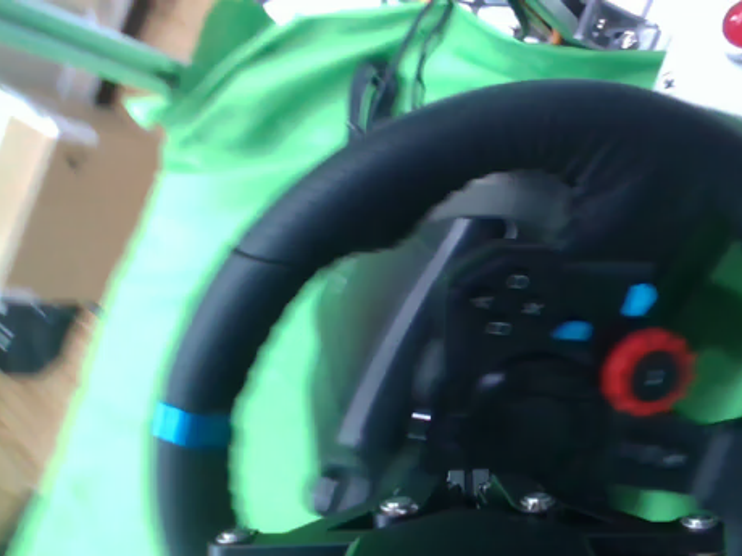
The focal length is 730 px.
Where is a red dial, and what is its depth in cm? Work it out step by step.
Pixel: (649, 344)
Edge pixels: (602, 373), (692, 373)
Size in the image = 692 - 602 = 90 px
Actual size: about 3.8 cm
Distance from the camera = focal length * actual size / size in the image = 730 * 3.8 / 90 = 30.8 cm
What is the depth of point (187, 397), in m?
0.233
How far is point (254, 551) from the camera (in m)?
0.117
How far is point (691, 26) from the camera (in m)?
0.357
